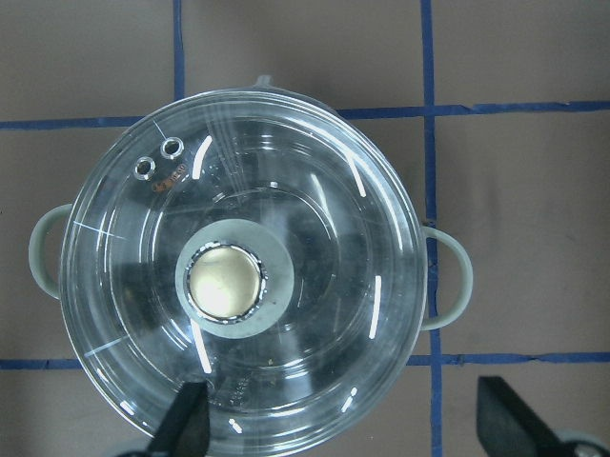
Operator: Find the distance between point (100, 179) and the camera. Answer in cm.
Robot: 29.4
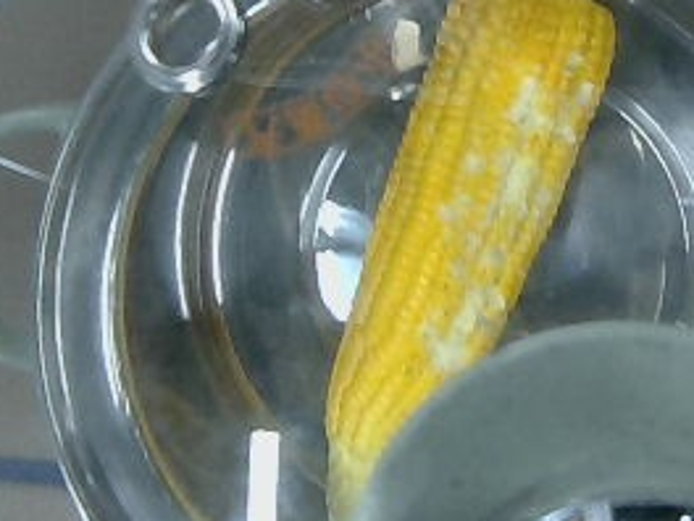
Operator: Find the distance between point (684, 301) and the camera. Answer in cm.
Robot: 34.4
